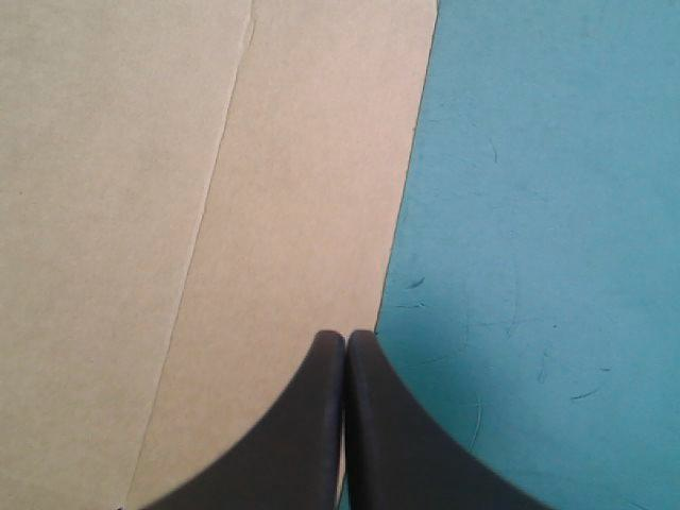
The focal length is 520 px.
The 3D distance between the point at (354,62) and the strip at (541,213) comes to 11.9 cm.
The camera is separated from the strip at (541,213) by 24.6 cm.
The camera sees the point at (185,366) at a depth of 25.4 cm.
